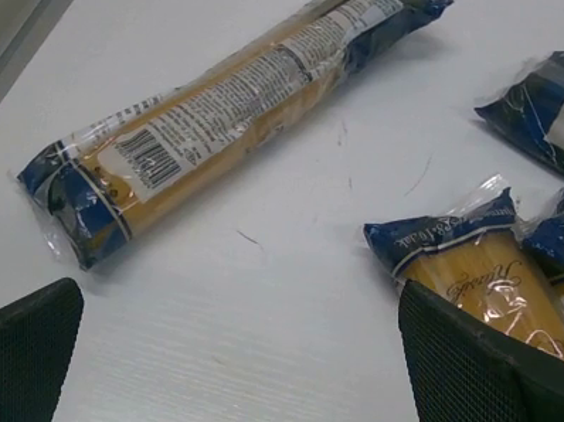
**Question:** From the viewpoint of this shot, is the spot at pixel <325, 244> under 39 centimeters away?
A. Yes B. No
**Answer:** A

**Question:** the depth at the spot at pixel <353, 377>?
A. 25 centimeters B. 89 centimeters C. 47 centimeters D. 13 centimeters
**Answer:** A

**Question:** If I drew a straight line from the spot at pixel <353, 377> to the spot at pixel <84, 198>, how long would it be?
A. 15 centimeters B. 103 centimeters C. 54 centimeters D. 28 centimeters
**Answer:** A

